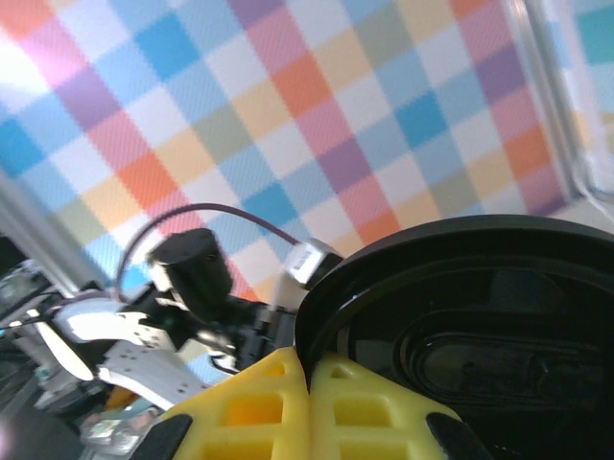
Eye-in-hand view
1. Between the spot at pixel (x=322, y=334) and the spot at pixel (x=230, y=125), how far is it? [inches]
26.9 inches
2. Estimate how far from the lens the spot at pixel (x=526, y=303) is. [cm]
9.0 centimetres
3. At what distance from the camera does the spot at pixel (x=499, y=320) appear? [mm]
93 millimetres
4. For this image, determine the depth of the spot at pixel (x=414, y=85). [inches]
28.3 inches
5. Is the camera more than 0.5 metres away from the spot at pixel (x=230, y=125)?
yes
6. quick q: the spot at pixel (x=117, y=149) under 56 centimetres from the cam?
no
